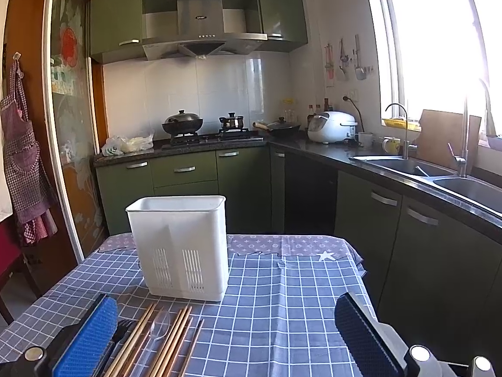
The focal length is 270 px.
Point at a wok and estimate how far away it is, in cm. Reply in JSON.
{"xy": [183, 122], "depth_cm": 187.0}
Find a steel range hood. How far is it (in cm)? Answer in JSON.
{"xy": [201, 31], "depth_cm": 168.0}
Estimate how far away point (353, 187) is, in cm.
97.5
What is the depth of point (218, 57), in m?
2.05
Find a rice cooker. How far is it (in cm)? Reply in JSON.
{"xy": [331, 127], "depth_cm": 149.3}
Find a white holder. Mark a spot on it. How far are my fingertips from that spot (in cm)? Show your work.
Where the fingertips would meet: at (225, 298), depth ≈ 12.9 cm
White holder: at (182, 250), depth ≈ 38.2 cm
Forward = object depth − fingertip depth = 38.2 − 12.9 = 25.3 cm
Right of the fingertips ≈ -5.9 cm
Down from the fingertips ≈ 0.2 cm
Distance = √(forward² + right² + down²) = √(25.3² + (-5.9)² + 0.2²) = 26.0 cm
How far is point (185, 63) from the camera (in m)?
2.02
